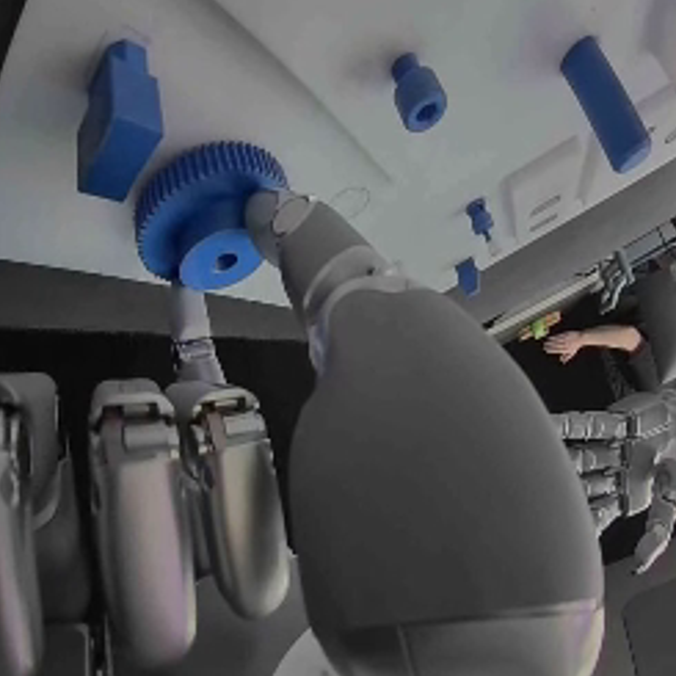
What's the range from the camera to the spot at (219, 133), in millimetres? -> 104
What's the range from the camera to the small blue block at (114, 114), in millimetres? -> 57
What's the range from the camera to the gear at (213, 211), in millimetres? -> 120
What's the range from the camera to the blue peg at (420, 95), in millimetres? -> 85
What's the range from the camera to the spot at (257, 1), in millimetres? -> 61
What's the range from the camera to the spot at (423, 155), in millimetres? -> 135
